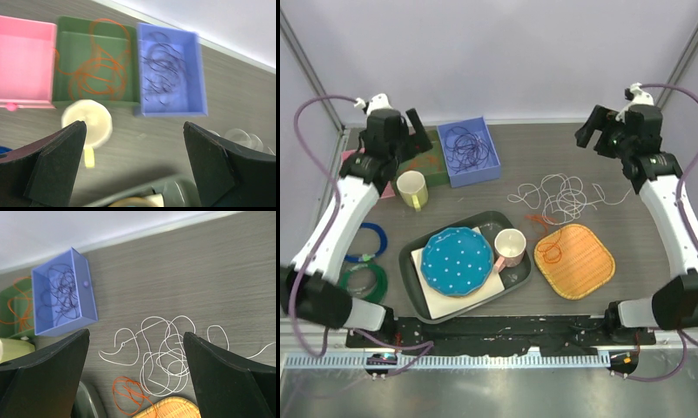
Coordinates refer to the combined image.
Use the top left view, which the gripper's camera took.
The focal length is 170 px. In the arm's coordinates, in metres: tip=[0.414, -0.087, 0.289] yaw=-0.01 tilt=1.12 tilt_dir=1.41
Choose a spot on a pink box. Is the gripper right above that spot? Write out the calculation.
Pink box: pixel (25, 60)
Spot straight below the gripper: (108, 133)
Gap right in the image ≈ -0.176 m
Gap up in the image ≈ 0.165 m
Image right, in the arm's axes = (cos(yaw), sin(yaw)) = (cos(-0.01), sin(-0.01)) = (1.000, -0.010)
Image up, in the arm's axes = (-sin(yaw), cos(yaw)) = (0.010, 1.000)
Move = gap right × image right + gap up × image up = -0.176 × (1.000, -0.010) + 0.165 × (0.010, 1.000) = (-0.174, 0.167) m
Goal = tip + move = (0.414, -0.087) + (-0.174, 0.167) = (0.240, 0.080) m
Length of the move = √((-0.174)² + 0.167²) = 0.241 m
Lined up (within 0.02 m)? 0.241 ≥ 0.02, so no
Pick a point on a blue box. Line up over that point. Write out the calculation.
Blue box: pixel (189, 64)
Spot straight below the gripper: (108, 133)
Gap right in the image ≈ 0.235 m
Gap up in the image ≈ 0.198 m
Image right, in the arm's axes = (cos(yaw), sin(yaw)) = (cos(-0.01), sin(-0.01)) = (1.000, -0.010)
Image up, in the arm's axes = (-sin(yaw), cos(yaw)) = (0.010, 1.000)
Move = gap right × image right + gap up × image up = 0.235 × (1.000, -0.010) + 0.198 × (0.010, 1.000) = (0.237, 0.196) m
Goal = tip + move = (0.414, -0.087) + (0.237, 0.196) = (0.651, 0.109) m
Length of the move = √(0.237² + 0.196²) = 0.308 m
Lined up already (within 0.02 m)? 0.308 ≥ 0.02, so no
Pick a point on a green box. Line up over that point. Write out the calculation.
Green box: pixel (69, 48)
Spot straight below the gripper: (108, 133)
Gap right in the image ≈ -0.087 m
Gap up in the image ≈ 0.211 m
Image right, in the arm's axes = (cos(yaw), sin(yaw)) = (cos(-0.01), sin(-0.01)) = (1.000, -0.010)
Image up, in the arm's axes = (-sin(yaw), cos(yaw)) = (0.010, 1.000)
Move = gap right × image right + gap up × image up = -0.087 × (1.000, -0.010) + 0.211 × (0.010, 1.000) = (-0.085, 0.212) m
Goal = tip + move = (0.414, -0.087) + (-0.085, 0.212) = (0.329, 0.125) m
Length of the move = √((-0.085)² + 0.212²) = 0.228 m
Lined up already (within 0.02 m)? 0.228 ≥ 0.02, so no
